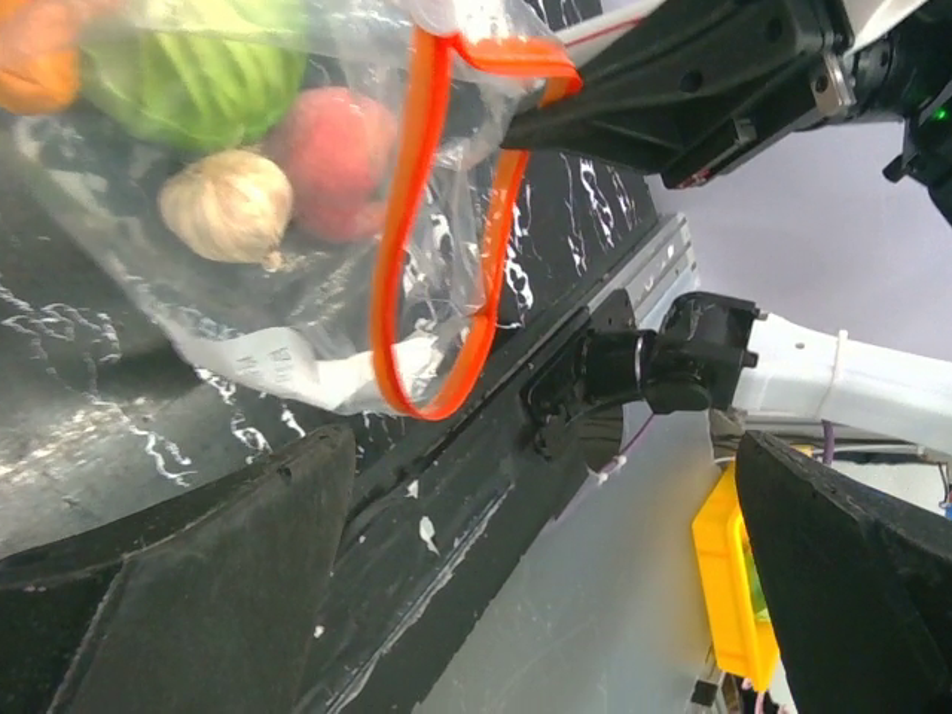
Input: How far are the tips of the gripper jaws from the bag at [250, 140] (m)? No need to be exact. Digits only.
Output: 0.19
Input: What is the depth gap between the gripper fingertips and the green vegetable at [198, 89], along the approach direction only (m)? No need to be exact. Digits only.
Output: 0.14
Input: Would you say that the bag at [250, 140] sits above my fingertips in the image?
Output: yes
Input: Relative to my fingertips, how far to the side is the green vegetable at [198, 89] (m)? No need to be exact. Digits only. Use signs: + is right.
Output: -0.12
